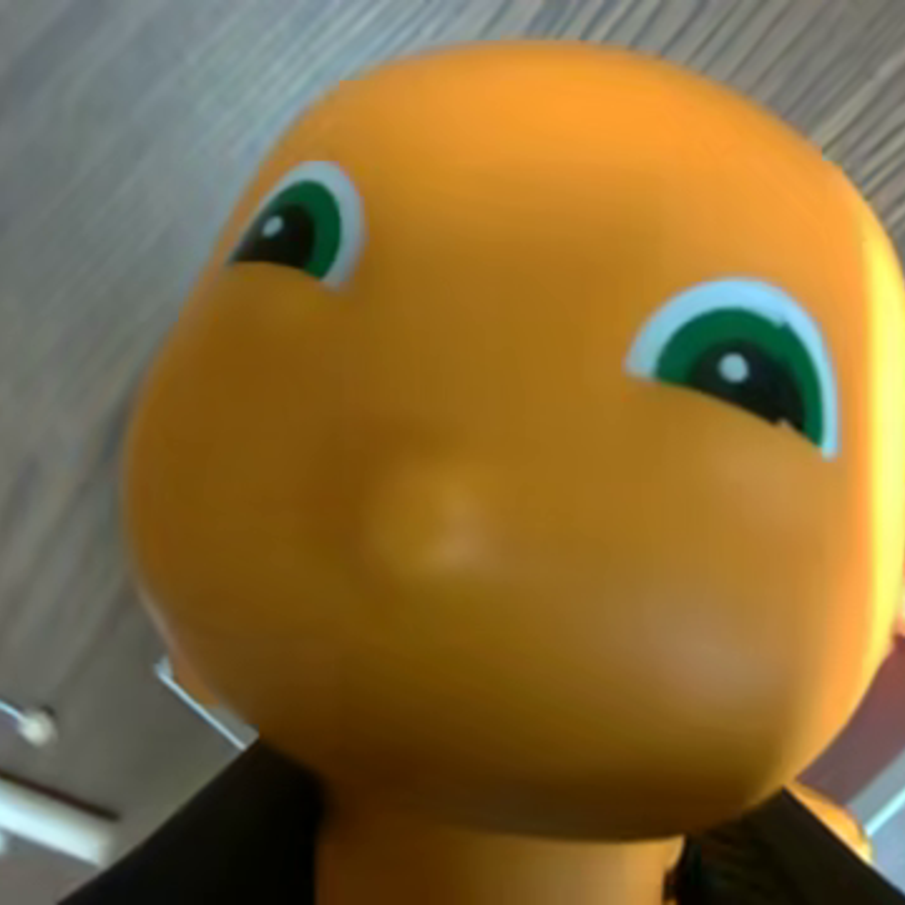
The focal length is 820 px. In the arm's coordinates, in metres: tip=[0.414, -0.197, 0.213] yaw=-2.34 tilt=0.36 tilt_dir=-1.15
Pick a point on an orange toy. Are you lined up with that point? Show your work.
Orange toy: at (526, 428)
Going straight down, the gripper lands at: (499, 744)
Offset right in the image ≈ -0.002 m
Offset up in the image ≈ 0.040 m
Image right, in the arm's axes = (cos(yaw), sin(yaw)) = (cos(-2.34), sin(-2.34)) = (-0.696, -0.718)
Image up, in the arm's axes = (-sin(yaw), cos(yaw)) = (0.718, -0.696)
Move = offset right × image right + offset up × image up = -0.002 × (-0.696, -0.718) + 0.040 × (0.718, -0.696) = (0.030, -0.026) m
New position = tip + move = (0.414, -0.197) + (0.030, -0.026) = (0.444, -0.223) m
Distance to move = √(0.030² + (-0.026)²) = 0.040 m
Lined up (within 0.02 m)? 0.040 ≥ 0.02, so no
